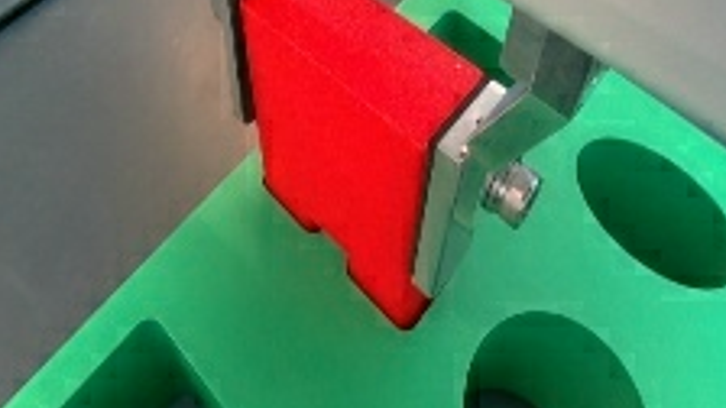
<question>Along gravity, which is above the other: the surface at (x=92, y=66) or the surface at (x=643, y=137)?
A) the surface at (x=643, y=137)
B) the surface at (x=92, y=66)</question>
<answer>A)</answer>
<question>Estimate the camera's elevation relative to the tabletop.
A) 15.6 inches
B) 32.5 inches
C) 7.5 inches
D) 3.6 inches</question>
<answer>C)</answer>
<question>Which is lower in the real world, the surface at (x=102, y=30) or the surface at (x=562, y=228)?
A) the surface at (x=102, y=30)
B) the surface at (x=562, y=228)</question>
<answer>A)</answer>
